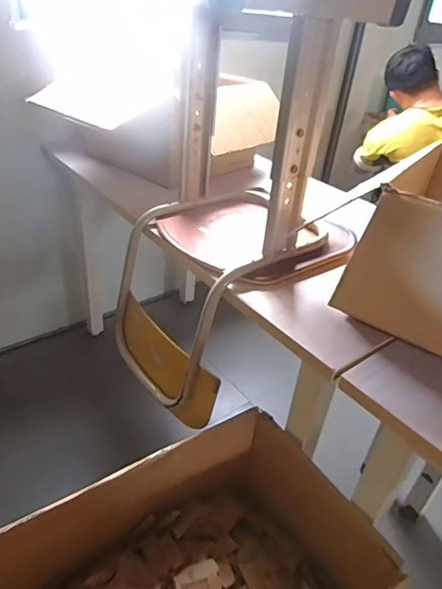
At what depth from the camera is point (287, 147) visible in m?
0.712

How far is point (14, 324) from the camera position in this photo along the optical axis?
67.67 inches

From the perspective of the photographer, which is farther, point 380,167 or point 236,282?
point 380,167

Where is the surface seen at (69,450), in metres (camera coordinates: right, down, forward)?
(-0.593, 0.610, 1.713)

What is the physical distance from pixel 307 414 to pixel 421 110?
1.373 metres

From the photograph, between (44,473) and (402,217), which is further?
(44,473)

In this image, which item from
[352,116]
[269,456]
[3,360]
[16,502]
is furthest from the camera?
[352,116]

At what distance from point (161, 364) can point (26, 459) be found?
102.3 cm

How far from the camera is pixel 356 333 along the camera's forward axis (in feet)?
2.231

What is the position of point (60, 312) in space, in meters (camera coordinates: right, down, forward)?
(-0.638, 0.071, 1.732)

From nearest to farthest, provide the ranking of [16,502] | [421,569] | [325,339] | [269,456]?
[325,339]
[269,456]
[421,569]
[16,502]

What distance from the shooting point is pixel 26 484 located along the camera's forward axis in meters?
1.606

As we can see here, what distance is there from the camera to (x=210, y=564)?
80.1cm

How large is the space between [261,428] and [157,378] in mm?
257

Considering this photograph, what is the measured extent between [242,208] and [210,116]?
0.221 metres

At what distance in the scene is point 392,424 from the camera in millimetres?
575

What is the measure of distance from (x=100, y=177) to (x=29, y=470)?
1.153 metres

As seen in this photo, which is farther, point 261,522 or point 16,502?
point 16,502

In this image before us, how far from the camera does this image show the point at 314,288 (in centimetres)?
78.7

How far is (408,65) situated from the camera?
5.251ft

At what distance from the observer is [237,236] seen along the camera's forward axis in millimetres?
924

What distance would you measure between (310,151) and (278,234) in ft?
0.515

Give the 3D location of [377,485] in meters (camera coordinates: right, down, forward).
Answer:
(0.260, 0.317, 0.737)
